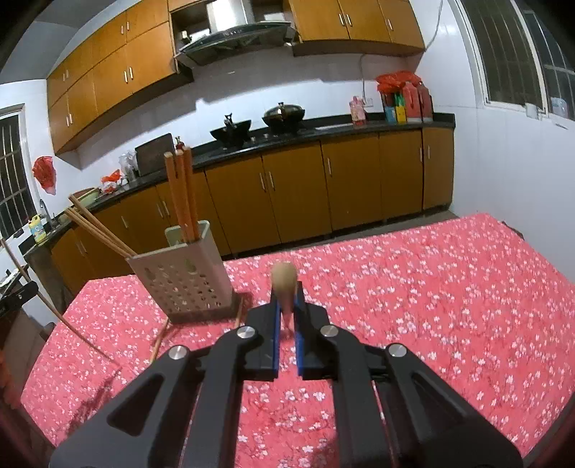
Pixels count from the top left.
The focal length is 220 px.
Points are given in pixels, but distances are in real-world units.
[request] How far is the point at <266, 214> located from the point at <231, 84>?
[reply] About 117 cm, straight-line.
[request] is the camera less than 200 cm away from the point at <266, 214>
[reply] yes
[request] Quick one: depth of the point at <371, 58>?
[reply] Roughly 143 cm from the viewpoint.
